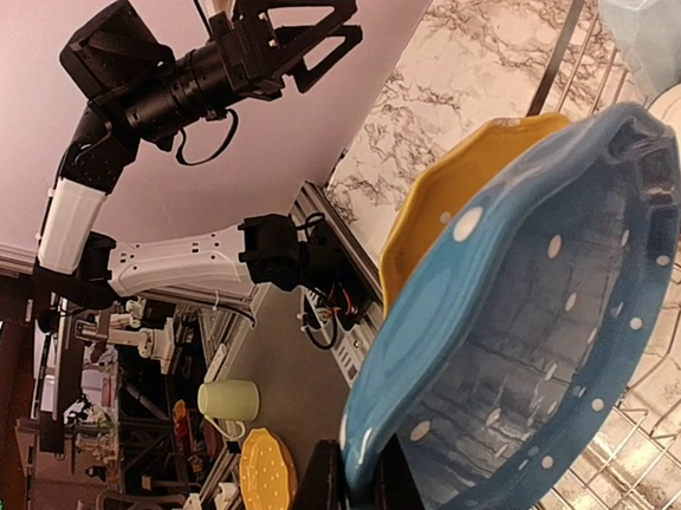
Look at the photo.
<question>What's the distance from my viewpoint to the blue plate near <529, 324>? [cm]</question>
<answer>13.7 centimetres</answer>
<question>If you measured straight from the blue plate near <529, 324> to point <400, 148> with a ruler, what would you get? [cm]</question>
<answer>44.2 centimetres</answer>
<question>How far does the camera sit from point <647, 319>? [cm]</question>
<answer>15.8 centimetres</answer>
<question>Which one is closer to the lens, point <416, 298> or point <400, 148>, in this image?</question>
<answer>point <416, 298></answer>
